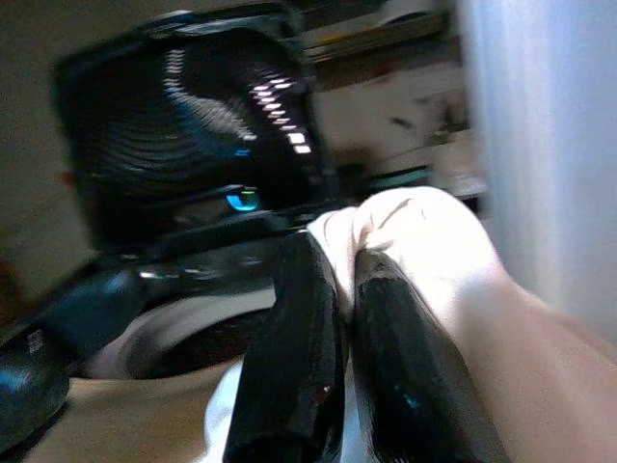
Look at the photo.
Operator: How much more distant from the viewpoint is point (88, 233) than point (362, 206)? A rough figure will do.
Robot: Around 64 centimetres, I think.
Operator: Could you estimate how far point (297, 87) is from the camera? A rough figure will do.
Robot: Roughly 68 centimetres.
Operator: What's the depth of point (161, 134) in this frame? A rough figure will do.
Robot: Roughly 68 centimetres.
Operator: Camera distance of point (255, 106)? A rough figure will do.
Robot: 68 centimetres from the camera.
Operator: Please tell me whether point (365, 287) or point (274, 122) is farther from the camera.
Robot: It's point (274, 122).
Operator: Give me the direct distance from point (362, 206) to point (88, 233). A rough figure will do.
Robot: Around 77 centimetres, point to point.
